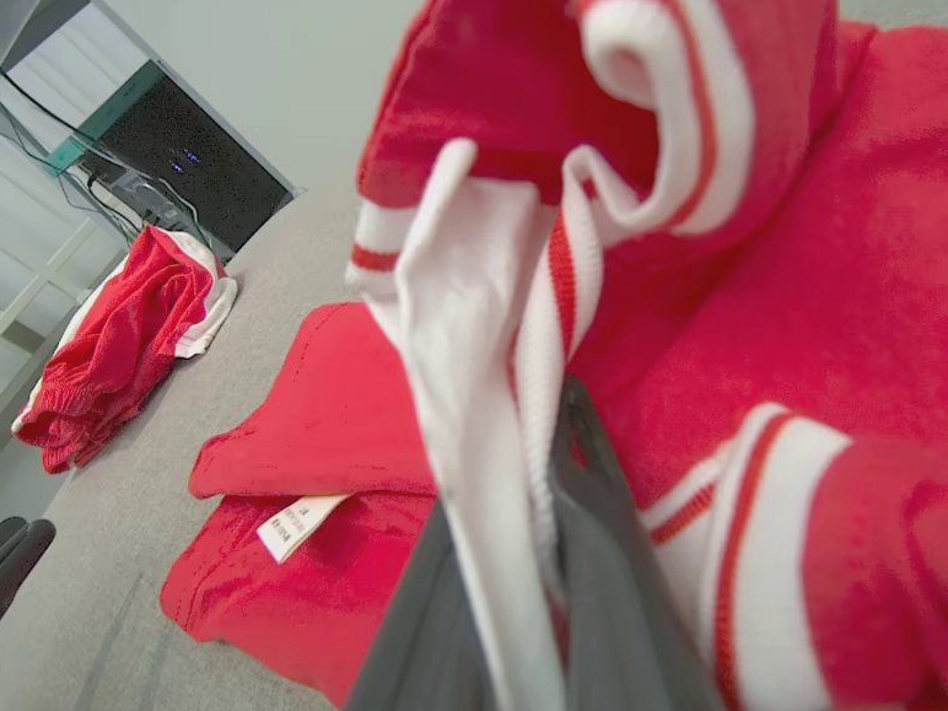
Taking its longest dimension, the garment located at [146, 322] measures about 176 mm.
Ranking the white label and the garment located at [146, 322] by depth, the farther comes out as the garment.
